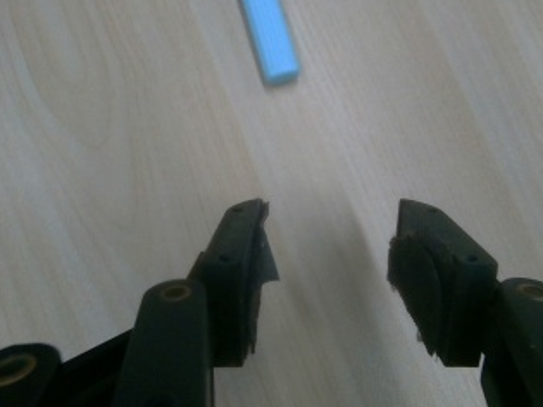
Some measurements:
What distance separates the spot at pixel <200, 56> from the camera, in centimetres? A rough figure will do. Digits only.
14
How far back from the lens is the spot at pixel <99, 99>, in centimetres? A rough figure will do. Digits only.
14
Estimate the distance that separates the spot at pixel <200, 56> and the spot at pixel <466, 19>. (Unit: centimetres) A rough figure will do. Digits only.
10
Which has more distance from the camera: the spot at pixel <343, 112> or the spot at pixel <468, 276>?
spot at pixel <343, 112>
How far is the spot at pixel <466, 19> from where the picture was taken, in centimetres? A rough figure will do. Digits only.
14
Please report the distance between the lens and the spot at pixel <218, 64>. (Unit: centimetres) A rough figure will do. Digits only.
14
